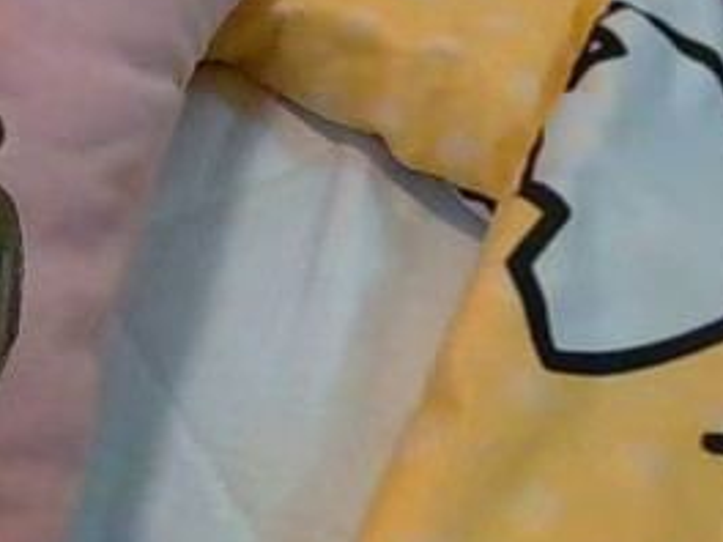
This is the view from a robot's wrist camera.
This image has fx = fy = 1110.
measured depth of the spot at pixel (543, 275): 27.6 centimetres.
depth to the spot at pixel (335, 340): 30.5 centimetres.
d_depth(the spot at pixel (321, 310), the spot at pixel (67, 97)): 9.3 centimetres.
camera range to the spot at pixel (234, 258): 31.9 centimetres.
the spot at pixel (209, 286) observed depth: 31.2 centimetres.
